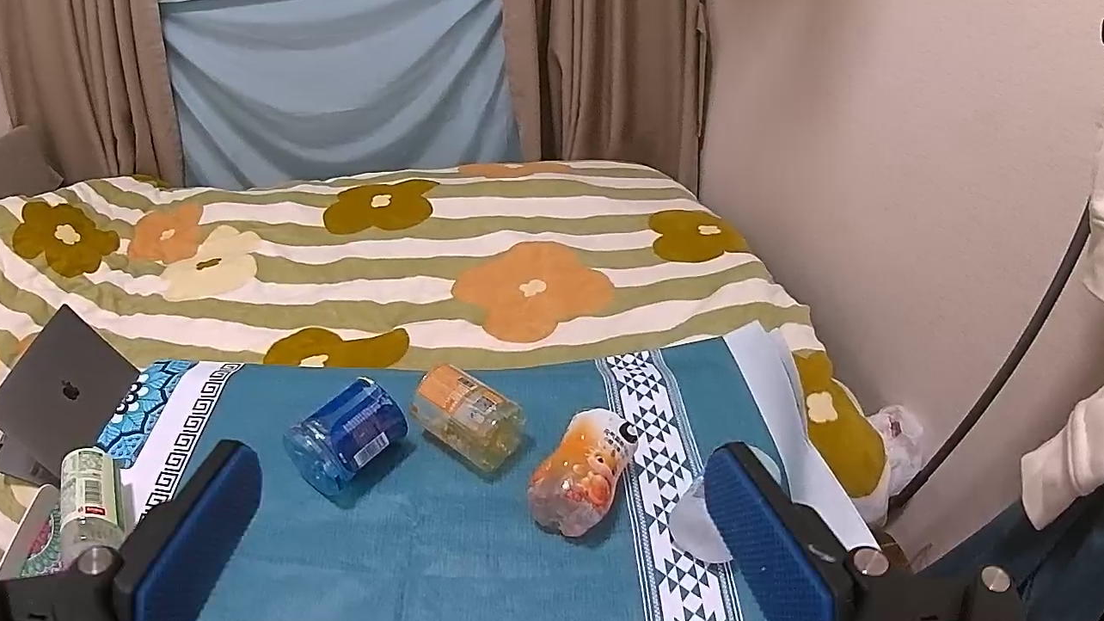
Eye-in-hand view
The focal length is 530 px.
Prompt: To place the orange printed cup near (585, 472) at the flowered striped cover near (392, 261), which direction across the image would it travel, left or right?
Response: left

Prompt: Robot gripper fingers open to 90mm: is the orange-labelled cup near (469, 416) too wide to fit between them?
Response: No.

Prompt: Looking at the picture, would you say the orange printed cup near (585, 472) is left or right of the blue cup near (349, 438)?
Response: right

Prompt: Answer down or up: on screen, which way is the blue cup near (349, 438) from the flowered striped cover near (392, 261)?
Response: down

